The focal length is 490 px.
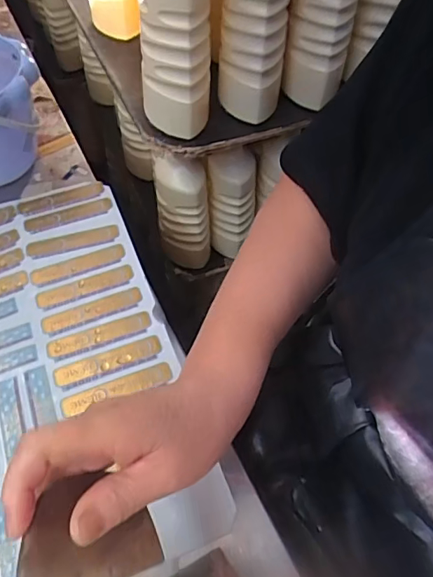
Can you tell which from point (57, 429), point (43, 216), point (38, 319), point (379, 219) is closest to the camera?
point (57, 429)

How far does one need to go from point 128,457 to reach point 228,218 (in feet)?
1.715

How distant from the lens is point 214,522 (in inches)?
14.39

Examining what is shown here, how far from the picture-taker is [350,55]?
0.592m

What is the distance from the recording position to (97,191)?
0.551 meters

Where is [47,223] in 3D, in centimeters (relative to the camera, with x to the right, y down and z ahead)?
(-18.0, -6.9, 53.0)

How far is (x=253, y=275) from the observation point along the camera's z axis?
363 millimetres

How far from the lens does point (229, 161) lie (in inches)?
26.51

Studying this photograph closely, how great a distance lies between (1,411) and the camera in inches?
16.24

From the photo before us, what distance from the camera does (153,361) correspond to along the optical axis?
0.433 meters

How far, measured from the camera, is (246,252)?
1.274ft

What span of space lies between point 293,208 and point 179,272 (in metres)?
0.451

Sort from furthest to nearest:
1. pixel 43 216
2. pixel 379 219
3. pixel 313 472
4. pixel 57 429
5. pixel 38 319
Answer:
pixel 43 216 > pixel 38 319 > pixel 313 472 > pixel 379 219 > pixel 57 429

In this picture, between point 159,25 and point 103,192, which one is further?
point 103,192

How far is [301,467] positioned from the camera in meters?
0.389

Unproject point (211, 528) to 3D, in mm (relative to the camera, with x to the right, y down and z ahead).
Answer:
(-3, 178, 362)

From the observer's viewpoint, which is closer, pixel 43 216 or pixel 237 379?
pixel 237 379

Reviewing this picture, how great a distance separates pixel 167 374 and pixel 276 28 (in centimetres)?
37.2

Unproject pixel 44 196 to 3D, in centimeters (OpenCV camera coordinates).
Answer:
(-19.1, -10.2, 55.0)

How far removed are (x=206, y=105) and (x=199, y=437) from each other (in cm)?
39.5

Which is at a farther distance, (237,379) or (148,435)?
(237,379)

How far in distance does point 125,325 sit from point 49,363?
0.241 ft

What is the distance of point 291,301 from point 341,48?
1.148 feet
